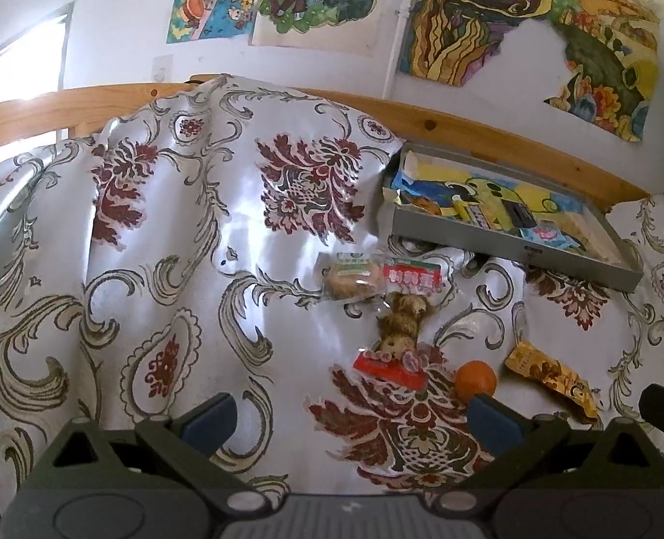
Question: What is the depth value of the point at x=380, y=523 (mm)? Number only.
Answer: 49

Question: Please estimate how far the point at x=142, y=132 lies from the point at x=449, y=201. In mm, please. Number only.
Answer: 423

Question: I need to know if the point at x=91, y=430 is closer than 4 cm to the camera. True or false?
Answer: false

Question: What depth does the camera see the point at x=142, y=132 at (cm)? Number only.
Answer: 37.2

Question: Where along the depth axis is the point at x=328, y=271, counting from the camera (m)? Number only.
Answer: 0.356

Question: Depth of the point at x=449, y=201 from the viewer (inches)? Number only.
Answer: 19.7

